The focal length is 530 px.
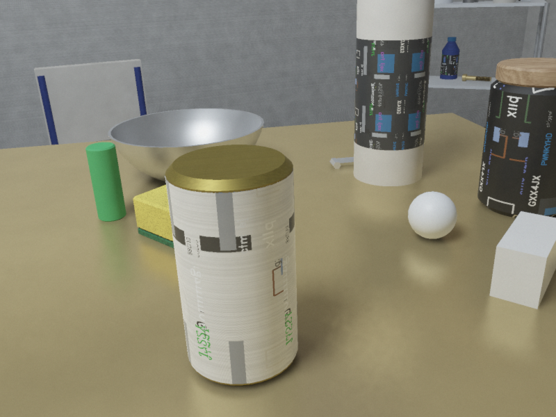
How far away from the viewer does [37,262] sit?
43.8cm

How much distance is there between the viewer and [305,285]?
0.390m

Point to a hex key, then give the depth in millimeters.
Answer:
(341, 162), 633 millimeters

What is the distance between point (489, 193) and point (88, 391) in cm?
37.7

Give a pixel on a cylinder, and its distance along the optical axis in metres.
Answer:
(105,181), 0.491 metres

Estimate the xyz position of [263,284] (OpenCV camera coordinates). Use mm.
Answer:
(-7, 39, 269)

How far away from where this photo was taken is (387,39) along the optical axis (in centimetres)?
51.0

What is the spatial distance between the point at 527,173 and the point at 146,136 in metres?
0.436

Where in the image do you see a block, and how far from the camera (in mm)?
(525, 260), 345 mm

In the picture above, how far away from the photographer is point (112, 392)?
0.964 feet

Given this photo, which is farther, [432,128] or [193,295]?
[432,128]

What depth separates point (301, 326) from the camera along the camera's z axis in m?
0.343

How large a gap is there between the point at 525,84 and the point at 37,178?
0.533m

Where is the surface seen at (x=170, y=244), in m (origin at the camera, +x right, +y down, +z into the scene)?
(-0.092, 0.031, 0.451)

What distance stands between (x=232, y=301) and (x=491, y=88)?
0.334 meters

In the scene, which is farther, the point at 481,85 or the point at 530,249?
the point at 481,85

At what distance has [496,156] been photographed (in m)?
0.473

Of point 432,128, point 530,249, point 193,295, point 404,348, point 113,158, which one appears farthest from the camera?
point 432,128

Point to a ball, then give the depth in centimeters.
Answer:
(432, 215), 42.8 centimeters

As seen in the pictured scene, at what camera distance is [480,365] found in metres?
0.303

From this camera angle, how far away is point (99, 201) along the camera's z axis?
19.69 inches
